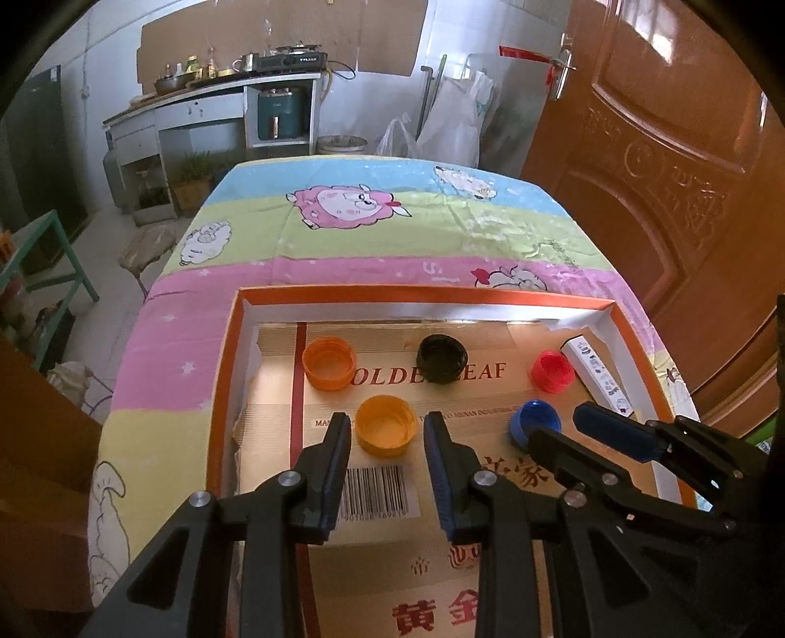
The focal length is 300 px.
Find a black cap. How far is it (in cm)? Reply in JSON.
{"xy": [442, 357], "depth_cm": 17.7}
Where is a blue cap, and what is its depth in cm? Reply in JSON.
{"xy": [535, 412], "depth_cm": 15.8}
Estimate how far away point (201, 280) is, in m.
0.205
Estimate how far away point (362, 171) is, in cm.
36.1
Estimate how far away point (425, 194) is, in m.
0.334
